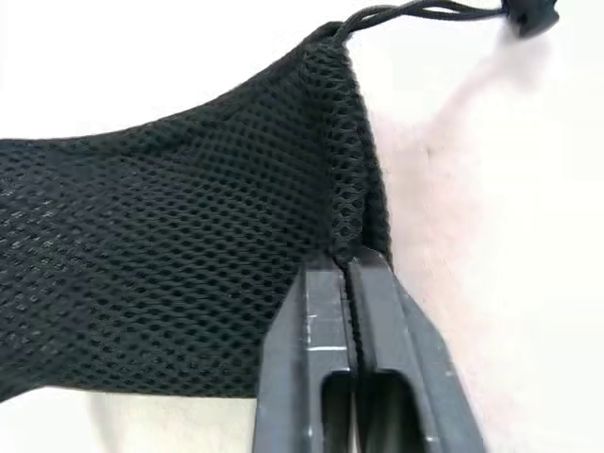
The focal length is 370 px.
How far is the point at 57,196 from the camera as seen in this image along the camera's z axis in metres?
0.120

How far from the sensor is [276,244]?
10.2 centimetres

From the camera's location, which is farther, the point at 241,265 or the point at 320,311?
the point at 241,265

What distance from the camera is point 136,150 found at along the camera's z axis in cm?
12.4

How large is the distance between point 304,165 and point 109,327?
0.069m

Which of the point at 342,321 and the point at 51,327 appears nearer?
the point at 342,321

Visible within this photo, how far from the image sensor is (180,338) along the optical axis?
0.096 m

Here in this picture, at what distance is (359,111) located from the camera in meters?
0.086

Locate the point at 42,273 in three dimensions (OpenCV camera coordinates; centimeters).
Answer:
(-7.7, 1.3, 10.9)

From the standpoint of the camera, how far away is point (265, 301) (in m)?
0.097

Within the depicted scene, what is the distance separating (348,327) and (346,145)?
42mm

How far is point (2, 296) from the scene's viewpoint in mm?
107

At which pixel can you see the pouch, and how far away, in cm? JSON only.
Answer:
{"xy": [170, 255], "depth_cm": 10.6}

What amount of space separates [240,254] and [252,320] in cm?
1.8

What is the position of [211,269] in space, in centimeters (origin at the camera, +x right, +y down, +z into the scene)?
(-2.5, 1.1, 10.4)

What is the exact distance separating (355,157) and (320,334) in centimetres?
4.2

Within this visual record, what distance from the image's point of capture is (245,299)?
0.322 ft
